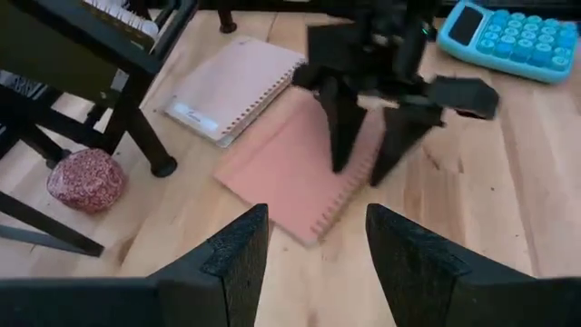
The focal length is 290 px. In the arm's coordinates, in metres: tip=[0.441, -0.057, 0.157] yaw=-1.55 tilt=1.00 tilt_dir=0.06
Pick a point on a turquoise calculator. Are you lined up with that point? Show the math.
Turquoise calculator: pixel (523, 45)
Spot straight below the gripper: (318, 309)
Gap right in the image ~ 0.263 m
Gap up in the image ~ 0.282 m
Image right, in the arm's axes = (cos(yaw), sin(yaw)) = (cos(-1.55), sin(-1.55)) = (0.021, -1.000)
Image up, in the arm's axes = (-sin(yaw), cos(yaw)) = (1.000, 0.021)
Move = gap right * image right + gap up * image up = 0.263 * (0.021, -1.000) + 0.282 * (1.000, 0.021) = (0.288, -0.257) m
Goal = tip + move = (0.441, -0.057) + (0.288, -0.257) = (0.729, -0.314) m
Distance to move = sqrt(0.288**2 + (-0.257)**2) = 0.386 m
Lined up (within 0.02 m)? 0.386 >= 0.02, so no
